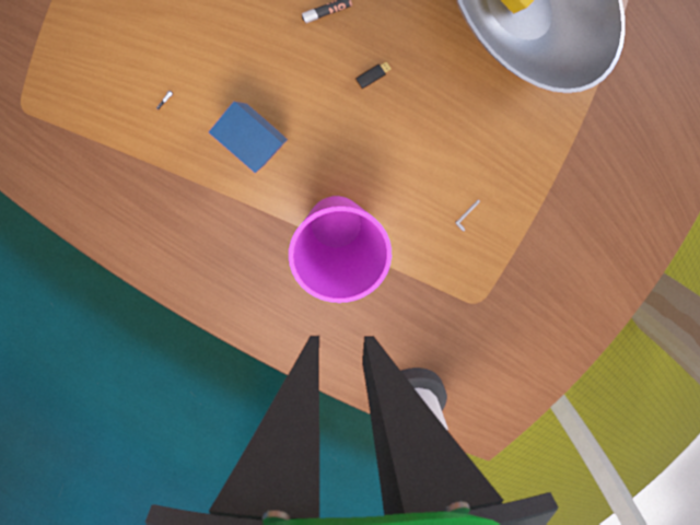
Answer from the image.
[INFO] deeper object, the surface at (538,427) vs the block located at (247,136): The surface at (538,427)
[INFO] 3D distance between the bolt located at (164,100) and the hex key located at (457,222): 30.4 cm
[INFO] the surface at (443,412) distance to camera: 45.9 cm
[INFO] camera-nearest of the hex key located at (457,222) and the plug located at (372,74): The plug
